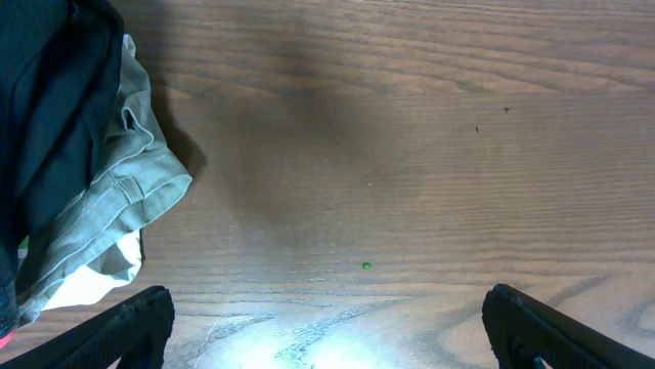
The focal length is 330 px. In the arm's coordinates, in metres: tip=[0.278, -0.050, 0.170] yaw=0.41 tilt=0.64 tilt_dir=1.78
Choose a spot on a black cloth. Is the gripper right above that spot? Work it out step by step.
Black cloth: pixel (59, 34)
Spot straight below the gripper: (297, 263)
Gap right in the picture ≈ -0.119 m
Gap up in the picture ≈ 0.112 m
Picture right, in the arm's axes = (cos(yaw), sin(yaw)) = (cos(0.41), sin(0.41)) = (0.917, 0.399)
Picture up, in the arm's axes = (-sin(yaw), cos(yaw)) = (-0.399, 0.917)
Move = gap right * picture right + gap up * picture up = -0.119 * (0.917, 0.399) + 0.112 * (-0.399, 0.917) = (-0.154, 0.055) m
New position = tip + move = (0.278, -0.050) + (-0.154, 0.055) = (0.124, 0.005) m
Length of the move = sqrt((-0.154)^2 + 0.055^2) = 0.164 m
Lined up (within 0.02 m)? 0.164 >= 0.02, so no
